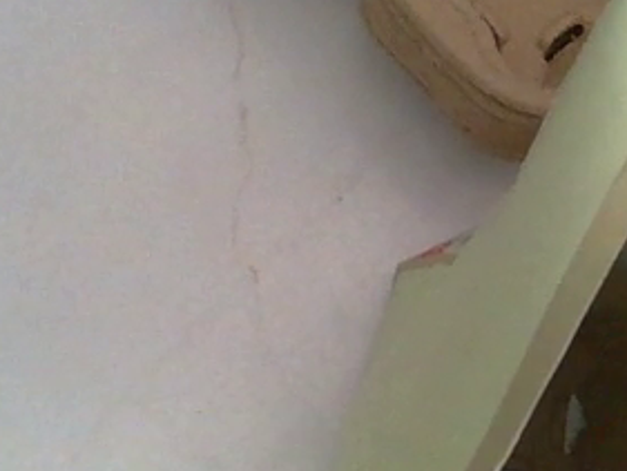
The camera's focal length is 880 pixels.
From the viewpoint of this photo, the point at (34,52) is 0.359 metres away.
The estimated depth of the point at (603,161) from the camera is 0.077 metres.
Comparing the point at (222,52) and the point at (556,65), the more distant object is the point at (222,52).
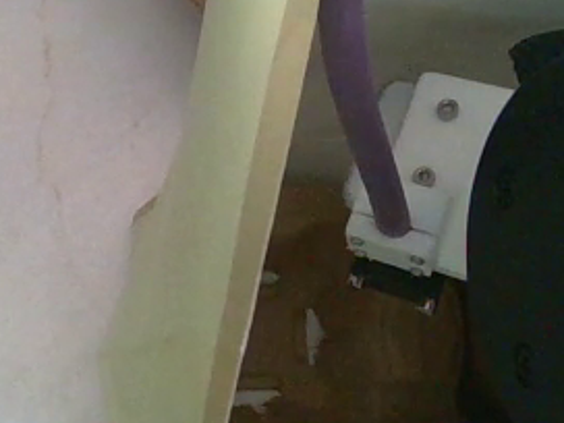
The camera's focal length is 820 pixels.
From the viewpoint of this photo, the point at (63,212) is 0.329 metres away.
The estimated depth of the point at (15,417) from the camera is 0.311 metres.
Comparing the point at (46,210) and the point at (560,202), the more distant object is the point at (46,210).
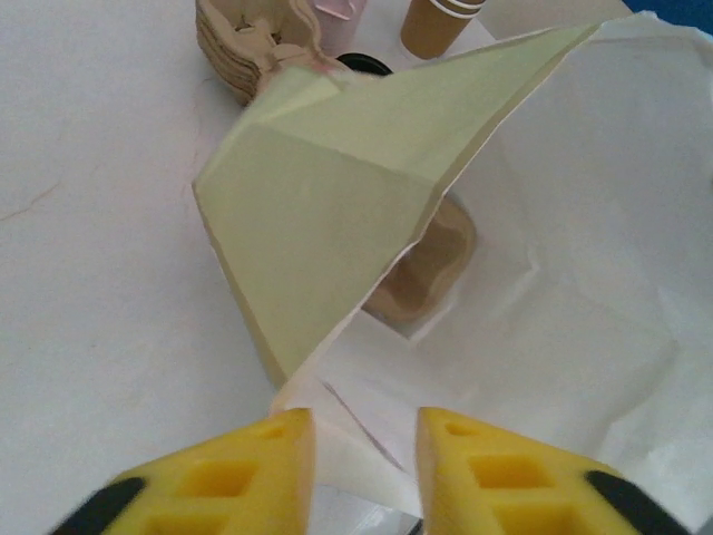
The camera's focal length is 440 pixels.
From the viewpoint of this photo, the point at (456,436) is 0.076 metres away.
The estimated depth of the point at (23,274) from the camera is 0.346 metres.
Comparing the point at (184,127) and the point at (211,312), the more distant object is the point at (184,127).
